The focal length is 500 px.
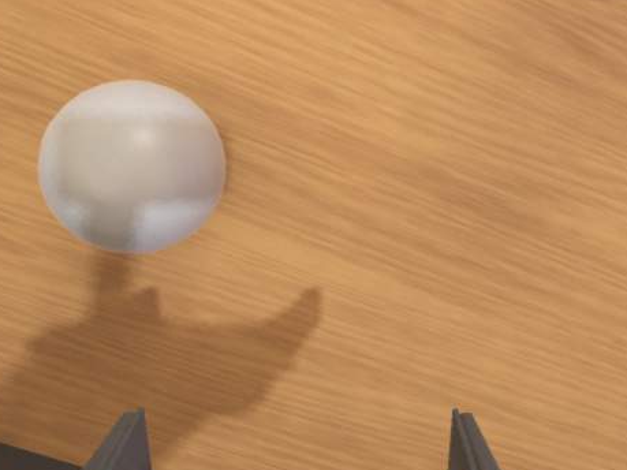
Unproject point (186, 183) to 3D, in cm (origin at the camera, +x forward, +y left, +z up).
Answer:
(14.9, 3.7, 1.6)

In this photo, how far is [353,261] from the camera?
209 mm

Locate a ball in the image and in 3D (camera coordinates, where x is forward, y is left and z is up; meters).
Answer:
(131, 167), at (0.140, 0.050, 0.019)

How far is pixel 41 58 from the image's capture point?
18.2cm

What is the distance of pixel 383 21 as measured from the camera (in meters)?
0.170

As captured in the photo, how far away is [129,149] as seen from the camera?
0.458 ft

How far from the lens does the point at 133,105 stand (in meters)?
0.144

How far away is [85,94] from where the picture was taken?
14.9cm

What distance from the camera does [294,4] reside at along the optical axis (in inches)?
6.68

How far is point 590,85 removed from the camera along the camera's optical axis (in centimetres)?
17.6

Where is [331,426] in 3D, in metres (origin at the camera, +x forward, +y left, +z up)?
(0.244, -0.009, -0.089)
